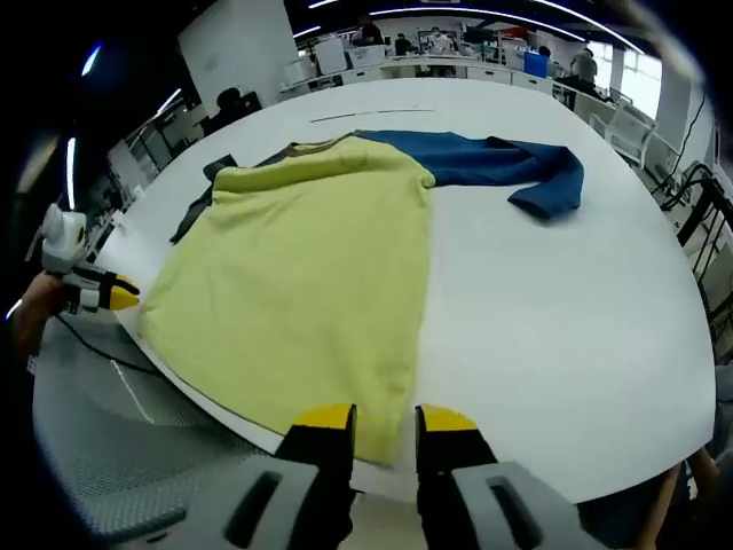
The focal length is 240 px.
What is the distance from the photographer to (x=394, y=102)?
456 millimetres

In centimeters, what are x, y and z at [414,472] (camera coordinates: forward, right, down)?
(10.2, 1.8, 9.7)

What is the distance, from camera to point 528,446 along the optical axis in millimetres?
97

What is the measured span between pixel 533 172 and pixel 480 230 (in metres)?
0.131

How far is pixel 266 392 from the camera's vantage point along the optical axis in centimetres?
14.1

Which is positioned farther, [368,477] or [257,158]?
[257,158]

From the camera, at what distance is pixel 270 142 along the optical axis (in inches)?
17.32

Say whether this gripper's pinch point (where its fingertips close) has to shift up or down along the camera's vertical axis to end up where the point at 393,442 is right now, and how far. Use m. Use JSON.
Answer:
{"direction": "down", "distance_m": 0.027}

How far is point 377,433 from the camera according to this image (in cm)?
11.8

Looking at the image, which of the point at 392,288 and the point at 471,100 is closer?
the point at 392,288

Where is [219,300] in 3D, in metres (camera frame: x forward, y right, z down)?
(0.194, -0.153, 0.008)

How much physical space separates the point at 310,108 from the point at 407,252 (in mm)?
732

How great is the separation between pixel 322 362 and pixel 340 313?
36 millimetres

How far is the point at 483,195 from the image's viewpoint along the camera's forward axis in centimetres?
21.3

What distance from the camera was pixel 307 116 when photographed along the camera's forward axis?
520 mm

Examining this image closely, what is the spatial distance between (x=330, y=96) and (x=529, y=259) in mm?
893

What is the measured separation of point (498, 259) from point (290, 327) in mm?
164

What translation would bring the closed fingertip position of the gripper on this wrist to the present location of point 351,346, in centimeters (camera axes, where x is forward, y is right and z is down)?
(2.2, -2.9, -2.1)

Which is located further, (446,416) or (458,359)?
(458,359)

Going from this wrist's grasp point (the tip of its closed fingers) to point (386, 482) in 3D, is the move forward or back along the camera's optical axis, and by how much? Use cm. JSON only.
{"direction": "back", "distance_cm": 2.6}

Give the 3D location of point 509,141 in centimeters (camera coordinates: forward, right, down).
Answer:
(22.9, 16.3, -19.0)

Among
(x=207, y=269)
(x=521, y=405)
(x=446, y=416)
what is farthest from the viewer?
(x=207, y=269)

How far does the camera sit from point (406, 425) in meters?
0.119

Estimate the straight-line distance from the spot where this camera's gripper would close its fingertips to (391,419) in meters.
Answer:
0.018

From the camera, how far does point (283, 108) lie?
2.417 ft

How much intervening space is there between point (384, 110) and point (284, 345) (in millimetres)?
514

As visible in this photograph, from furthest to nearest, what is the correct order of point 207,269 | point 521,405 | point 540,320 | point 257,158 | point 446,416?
point 257,158
point 207,269
point 540,320
point 521,405
point 446,416
